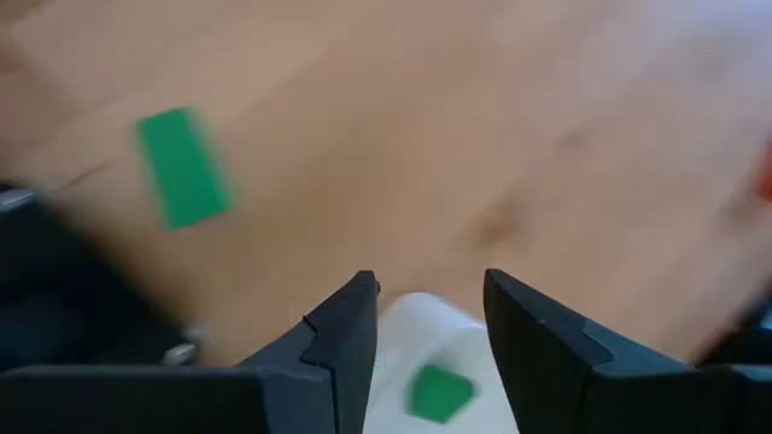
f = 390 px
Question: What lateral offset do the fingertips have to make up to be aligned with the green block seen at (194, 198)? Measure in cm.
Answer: left: 11.8 cm

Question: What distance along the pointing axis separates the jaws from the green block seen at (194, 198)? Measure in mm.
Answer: roughly 110 mm

